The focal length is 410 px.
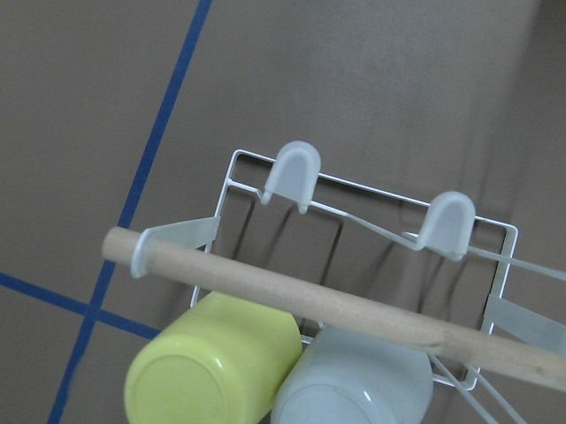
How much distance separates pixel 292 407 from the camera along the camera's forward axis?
0.179 meters

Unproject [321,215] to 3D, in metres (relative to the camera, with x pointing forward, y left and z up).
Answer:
(0.327, -0.030, -0.004)

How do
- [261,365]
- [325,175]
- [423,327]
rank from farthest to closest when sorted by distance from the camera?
[325,175], [261,365], [423,327]

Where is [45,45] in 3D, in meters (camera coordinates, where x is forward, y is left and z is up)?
(0.332, 0.194, 0.135)

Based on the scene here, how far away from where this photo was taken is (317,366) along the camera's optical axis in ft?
0.604

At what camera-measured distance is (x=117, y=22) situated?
331mm

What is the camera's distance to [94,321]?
0.331 metres

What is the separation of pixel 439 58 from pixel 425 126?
56 mm

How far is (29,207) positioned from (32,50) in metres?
0.128

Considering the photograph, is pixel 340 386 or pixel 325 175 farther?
pixel 325 175

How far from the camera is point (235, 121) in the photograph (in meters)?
0.330

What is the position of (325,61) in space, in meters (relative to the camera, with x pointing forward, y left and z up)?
(0.329, -0.033, 0.120)

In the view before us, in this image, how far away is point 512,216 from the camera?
0.327 m

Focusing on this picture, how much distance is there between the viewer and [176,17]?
0.330 m

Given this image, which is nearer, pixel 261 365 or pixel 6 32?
pixel 261 365

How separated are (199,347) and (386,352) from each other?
0.090 metres

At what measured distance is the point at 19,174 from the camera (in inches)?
13.08

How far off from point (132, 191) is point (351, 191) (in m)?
0.177

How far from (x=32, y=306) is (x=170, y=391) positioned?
0.728ft

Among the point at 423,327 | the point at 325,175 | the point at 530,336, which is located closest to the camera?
the point at 423,327

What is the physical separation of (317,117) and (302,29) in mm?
71

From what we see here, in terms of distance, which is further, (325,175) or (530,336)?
(325,175)

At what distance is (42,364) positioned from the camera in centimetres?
33.2
